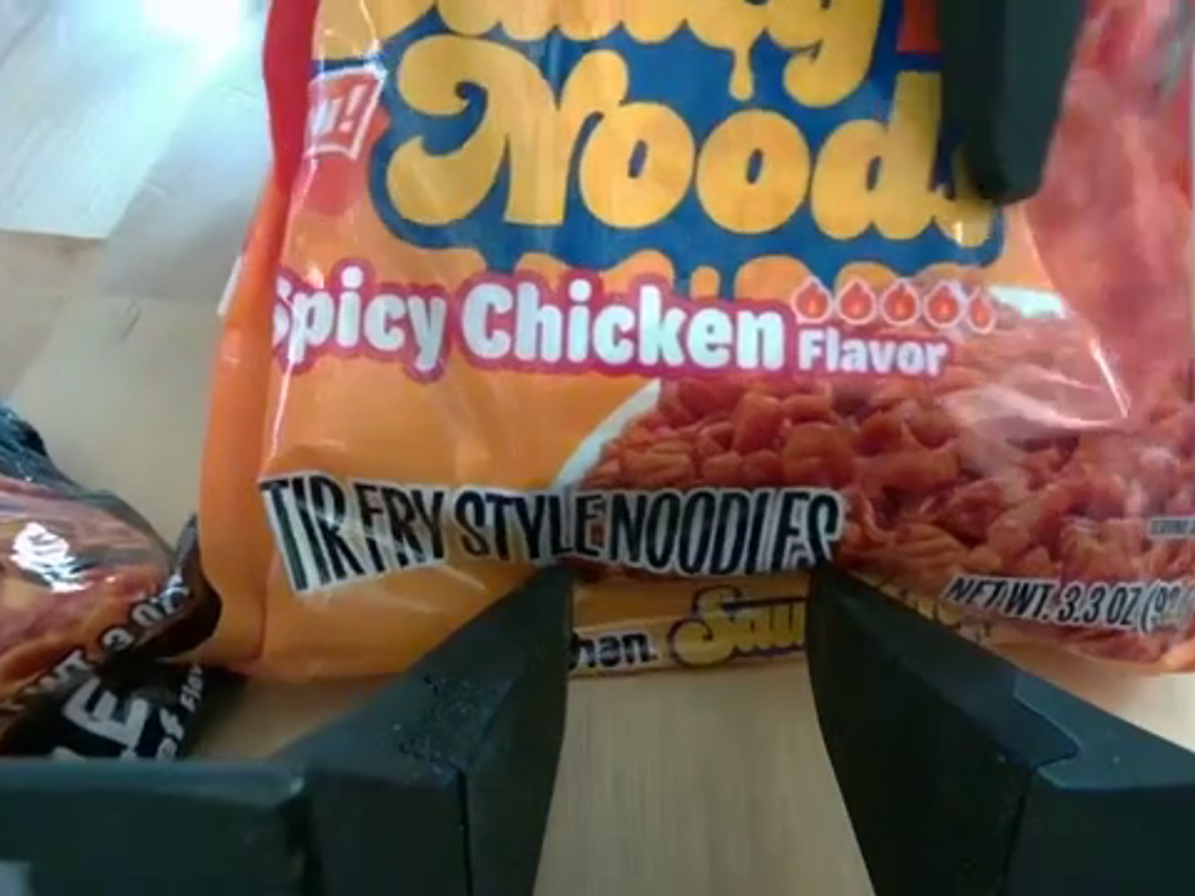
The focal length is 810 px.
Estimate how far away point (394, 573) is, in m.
0.093
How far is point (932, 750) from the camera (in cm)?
7.1
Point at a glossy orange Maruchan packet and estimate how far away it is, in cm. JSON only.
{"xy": [656, 339], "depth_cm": 8.9}
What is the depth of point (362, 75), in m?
0.092
